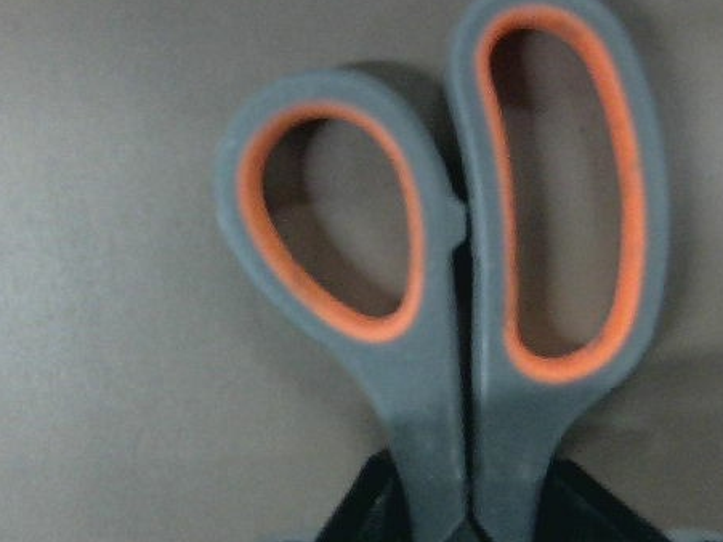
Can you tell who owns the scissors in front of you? No, I can't tell who owns them from a photo.
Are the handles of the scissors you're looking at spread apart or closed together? The handles are closed together.
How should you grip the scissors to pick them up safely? Grip them firmly by the handles and keep the blades pointed away from people.
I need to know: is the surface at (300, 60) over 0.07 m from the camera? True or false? True
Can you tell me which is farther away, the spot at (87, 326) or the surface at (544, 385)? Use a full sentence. When the spot at (87, 326) and the surface at (544, 385) are compared by camera distance, the farther is the spot at (87, 326).
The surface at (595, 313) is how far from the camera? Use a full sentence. The image puts the surface at (595, 313) at a depth of 0.139 m.
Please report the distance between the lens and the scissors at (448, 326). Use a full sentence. The distance from the camera to the scissors at (448, 326) is 0.131 m.
